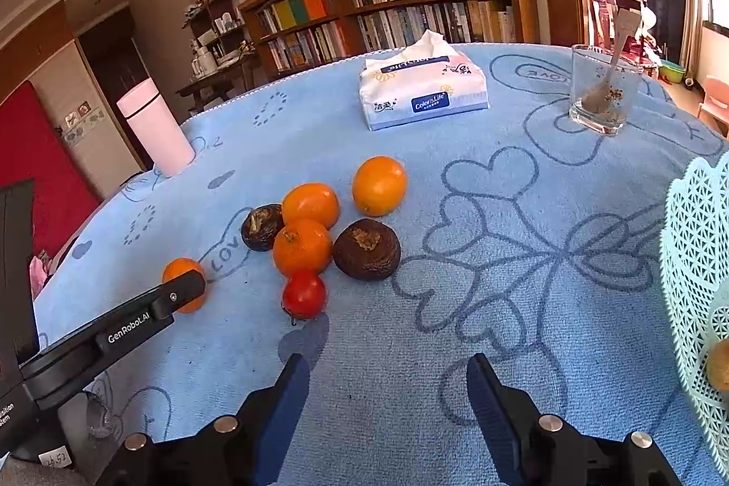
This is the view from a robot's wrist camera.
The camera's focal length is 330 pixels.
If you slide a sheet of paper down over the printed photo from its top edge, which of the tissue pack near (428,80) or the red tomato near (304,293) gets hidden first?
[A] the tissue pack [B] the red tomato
[A]
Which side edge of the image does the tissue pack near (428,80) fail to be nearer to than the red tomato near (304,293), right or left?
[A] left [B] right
[A]
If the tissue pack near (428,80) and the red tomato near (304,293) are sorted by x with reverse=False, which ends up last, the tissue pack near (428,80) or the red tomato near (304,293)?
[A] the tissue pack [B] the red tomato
[A]
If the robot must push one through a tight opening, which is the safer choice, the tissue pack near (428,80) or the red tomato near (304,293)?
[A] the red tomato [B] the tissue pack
[A]
